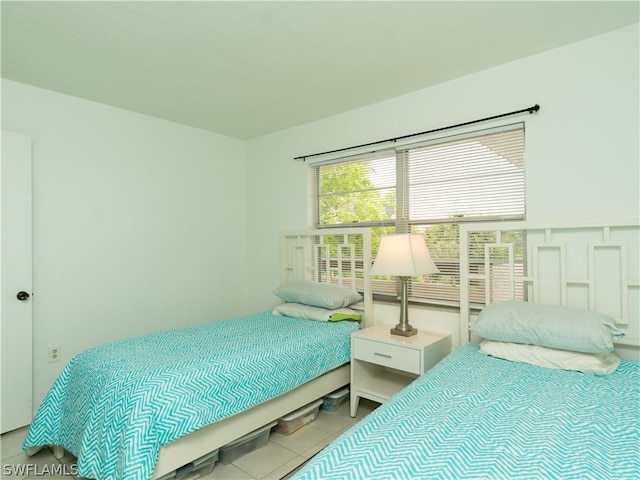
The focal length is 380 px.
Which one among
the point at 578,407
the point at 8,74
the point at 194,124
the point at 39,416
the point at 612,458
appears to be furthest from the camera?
the point at 194,124

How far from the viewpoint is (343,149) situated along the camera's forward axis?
3197 millimetres

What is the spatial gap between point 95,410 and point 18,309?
1.31m

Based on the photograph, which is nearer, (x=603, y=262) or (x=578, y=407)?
(x=578, y=407)

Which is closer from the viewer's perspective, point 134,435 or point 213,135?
point 134,435

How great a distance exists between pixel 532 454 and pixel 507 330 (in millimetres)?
915

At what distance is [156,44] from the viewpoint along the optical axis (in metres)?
2.10

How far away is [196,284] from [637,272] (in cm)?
328

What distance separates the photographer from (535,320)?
187cm

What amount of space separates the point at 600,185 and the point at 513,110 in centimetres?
67

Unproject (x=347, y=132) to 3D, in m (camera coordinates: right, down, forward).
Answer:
(0.23, -0.92, 3.21)

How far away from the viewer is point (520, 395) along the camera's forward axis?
1.51 meters

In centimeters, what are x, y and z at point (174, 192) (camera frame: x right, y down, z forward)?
(-134, -44, 347)

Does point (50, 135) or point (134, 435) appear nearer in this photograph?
point (134, 435)

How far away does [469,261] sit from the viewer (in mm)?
2527

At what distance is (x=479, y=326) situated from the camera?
2.02 metres

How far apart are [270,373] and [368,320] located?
109 centimetres

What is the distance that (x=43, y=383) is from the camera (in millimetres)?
2680

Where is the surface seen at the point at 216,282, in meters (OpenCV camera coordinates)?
(-1.04, 0.43, 3.77)

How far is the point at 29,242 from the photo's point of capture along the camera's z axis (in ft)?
8.39

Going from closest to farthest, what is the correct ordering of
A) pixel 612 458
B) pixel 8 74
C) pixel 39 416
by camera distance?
pixel 612 458 < pixel 39 416 < pixel 8 74

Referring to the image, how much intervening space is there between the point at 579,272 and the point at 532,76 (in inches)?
47.1

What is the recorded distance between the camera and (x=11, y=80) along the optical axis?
2557 millimetres
